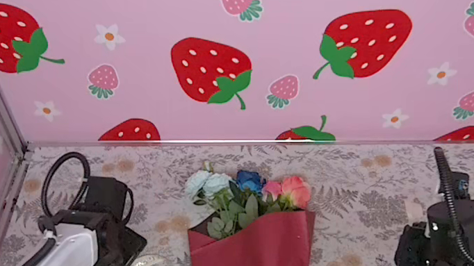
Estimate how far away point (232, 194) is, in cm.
107.6
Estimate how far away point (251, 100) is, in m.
1.194
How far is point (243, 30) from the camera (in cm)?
105.0
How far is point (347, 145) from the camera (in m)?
1.246
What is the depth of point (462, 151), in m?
1.245
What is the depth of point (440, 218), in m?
0.582
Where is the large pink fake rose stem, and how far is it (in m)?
(296, 192), 1.094 m
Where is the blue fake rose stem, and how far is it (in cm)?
(251, 180), 108.0 cm
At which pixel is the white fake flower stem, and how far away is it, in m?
(206, 183), 1.089 m
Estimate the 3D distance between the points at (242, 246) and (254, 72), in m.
0.408
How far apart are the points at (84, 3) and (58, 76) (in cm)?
19.5
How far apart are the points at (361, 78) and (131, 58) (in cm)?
51.4
